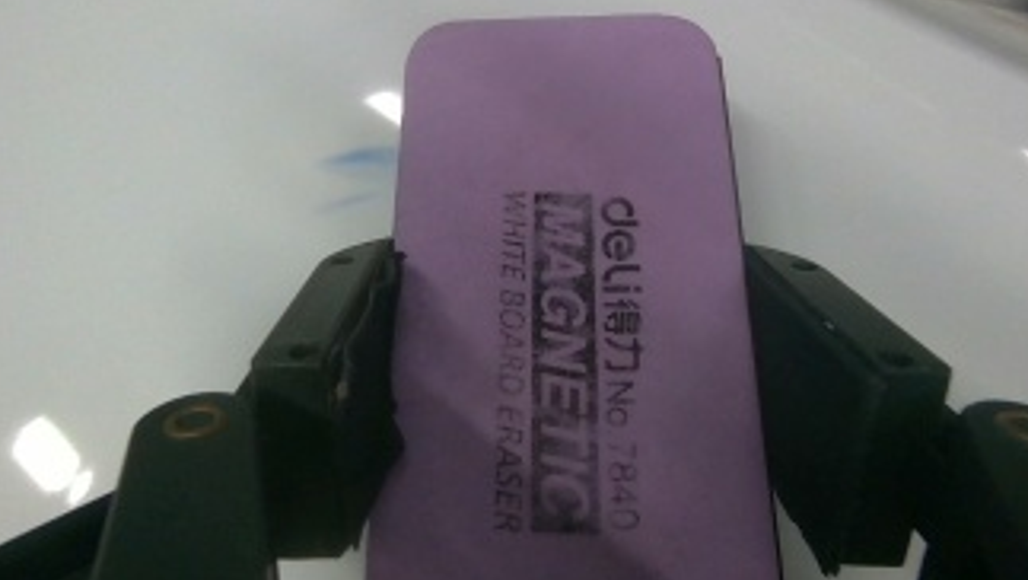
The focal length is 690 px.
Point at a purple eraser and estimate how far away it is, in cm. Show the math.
Position in the image: (574, 521)
Opposite edges: (399, 329), (746, 329)
Span in the image = 746 - 399 = 347 px
True span ≈ 4.3 cm
Distance = focal length × true span / span in the image = 690 × 4.3 / 347 = 8.6 cm
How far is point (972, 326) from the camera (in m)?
0.119
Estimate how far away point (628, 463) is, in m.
0.080
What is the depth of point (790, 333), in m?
0.077
